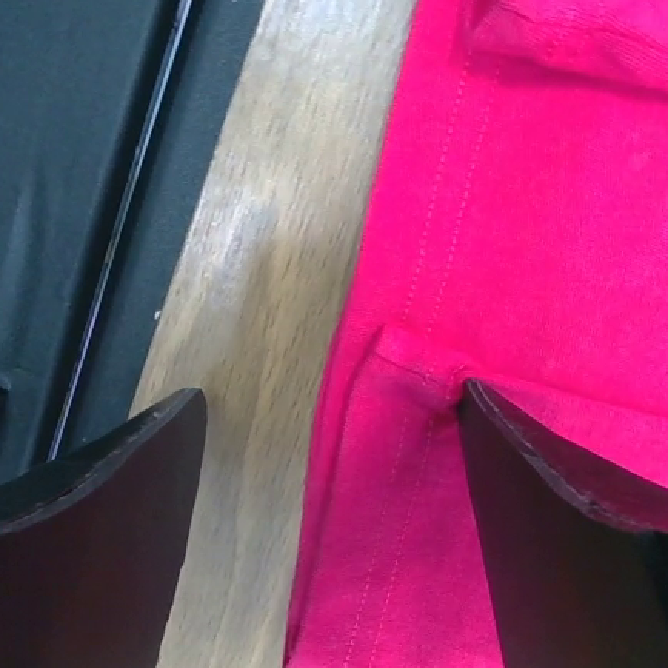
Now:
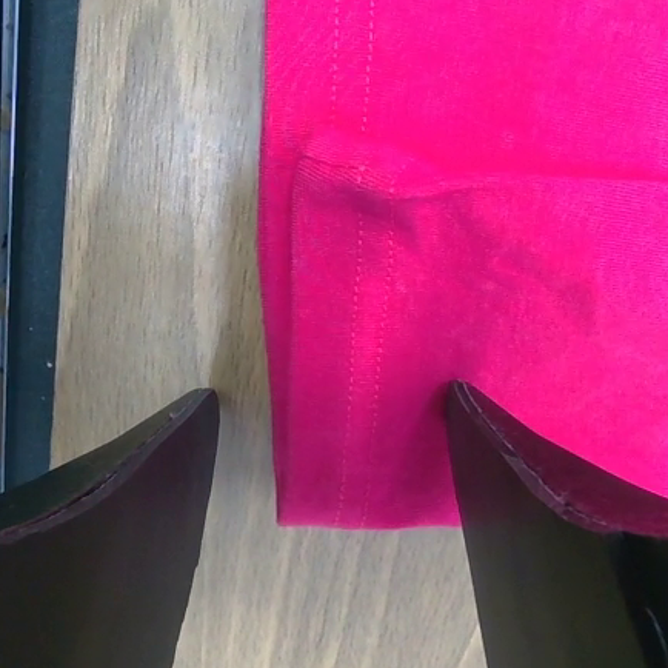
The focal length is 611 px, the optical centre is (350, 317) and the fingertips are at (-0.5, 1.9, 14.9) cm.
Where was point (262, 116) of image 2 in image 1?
[340, 313]
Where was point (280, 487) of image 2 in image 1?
[291, 638]
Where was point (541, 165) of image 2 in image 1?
[576, 388]
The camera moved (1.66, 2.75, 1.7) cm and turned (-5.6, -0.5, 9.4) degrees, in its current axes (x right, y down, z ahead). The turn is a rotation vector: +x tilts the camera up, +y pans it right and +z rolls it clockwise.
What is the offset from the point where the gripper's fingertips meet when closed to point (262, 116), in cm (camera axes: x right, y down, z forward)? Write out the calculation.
Same point in image 1: (340, 313)
Lens distortion: small
Corrected for the turn = (340, 313) rotated by (5.6, 0.5, -9.4) degrees = (340, 255)
Disparity in y = 255 - 116 = 139 px
Pixels from centre = 255 - 317 = -62 px
Depth = (focal length * move down - pixels from centre * move ahead) / disparity = (611 * 2.75 - (-62) * 1.7) / 139 = (1680.25 - (-105.4)) / 139 = 1785.65 / 139 = 12.8 cm
Right of the camera = (x - centre x) * depth / focal length = (262 - 350) * 12.8 / 611 = -1.8 cm
Down from the camera = (y - centre y) * depth / focal length = (116 - 317) * 12.8 / 611 = -4.2 cm
From the fingertips = (right, down, depth) - fingertips = (-1.8, -4.2, 12.8) - (-0.5, 1.9, 14.9) = (-1.3, -6.1, -2.1) cm
Between the fingers? no
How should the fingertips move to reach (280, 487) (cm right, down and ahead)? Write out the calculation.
Same point in image 1: (291, 638)
Lens distortion: small
Corrected for the turn = (291, 638) rotated by (5.6, 0.5, -9.4) degrees = (345, 570)
Disparity in y = 570 - 487 = 83 px
Pixels from centre = 570 - 317 = 253 px
Depth = (focal length * move down - pixels from centre * move ahead) / disparity = (611 * 2.75 - 253 * 1.7) / 83 = (1680.25 - 430.1) / 83 = 1250.15 / 83 = 15.1 cm
Right of the camera = (x - centre x) * depth / focal length = (280 - 350) * 15.1 / 611 = -1.7 cm
Down from the camera = (y - centre y) * depth / focal length = (487 - 317) * 15.1 / 611 = 4.2 cm
From the fingertips = (right, down, depth) - fingertips = (-1.7, 4.2, 15.1) - (-0.5, 1.9, 14.9) = (-1.2, 2.3, 0.2) cm
Between the fingers? maybe
